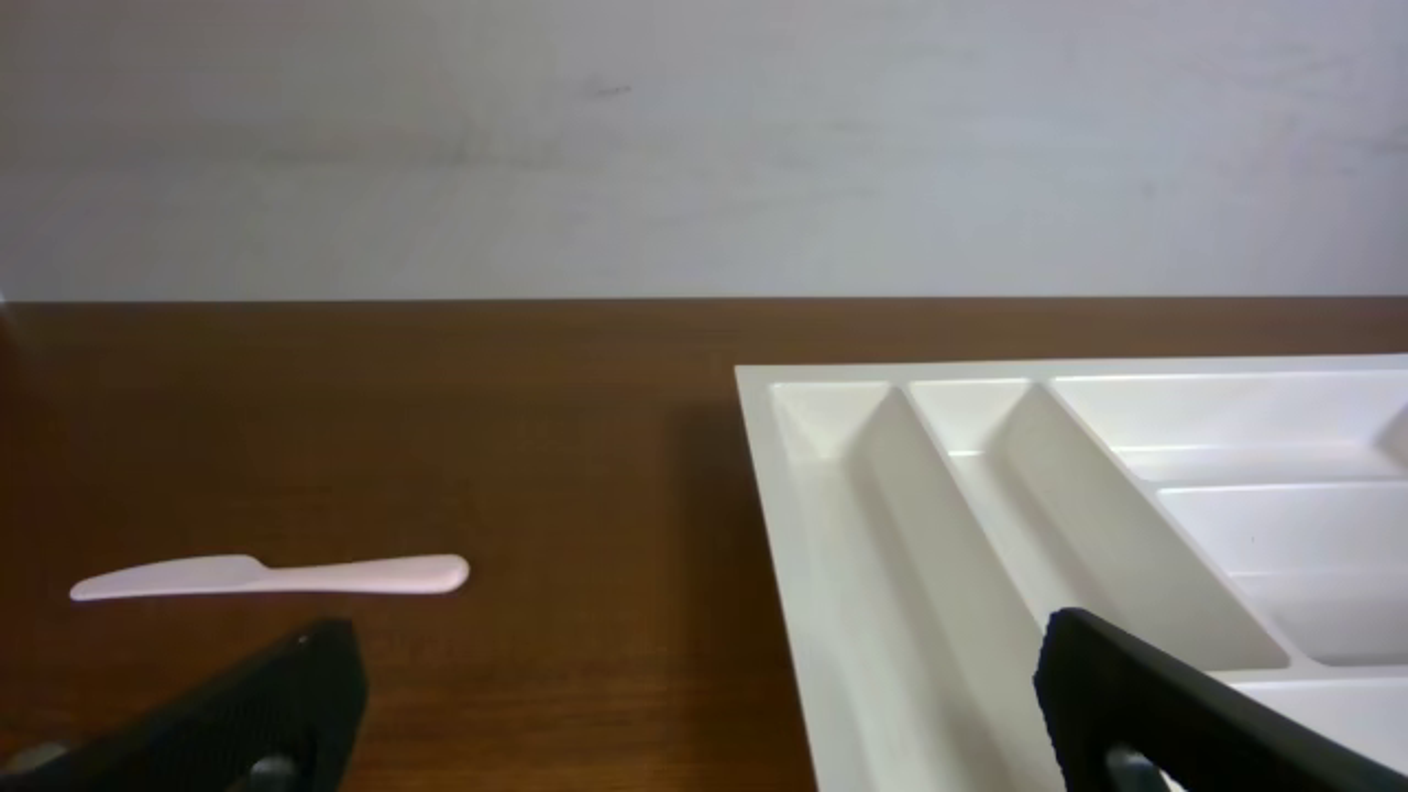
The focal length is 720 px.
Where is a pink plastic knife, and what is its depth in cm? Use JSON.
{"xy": [262, 577], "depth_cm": 33.1}
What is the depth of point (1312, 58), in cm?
54.8
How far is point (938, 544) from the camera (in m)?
0.34
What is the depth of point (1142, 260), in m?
0.62
